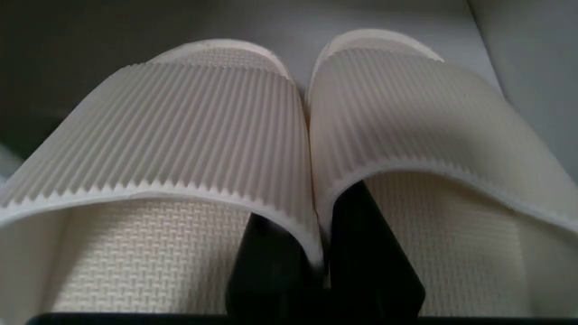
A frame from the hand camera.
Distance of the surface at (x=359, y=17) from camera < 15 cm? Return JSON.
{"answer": false}
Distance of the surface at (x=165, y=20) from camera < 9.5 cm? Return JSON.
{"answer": false}
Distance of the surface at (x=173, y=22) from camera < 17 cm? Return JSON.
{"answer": false}
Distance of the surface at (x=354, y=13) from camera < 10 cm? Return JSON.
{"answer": false}
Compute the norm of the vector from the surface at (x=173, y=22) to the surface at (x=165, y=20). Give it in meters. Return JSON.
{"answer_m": 0.006}
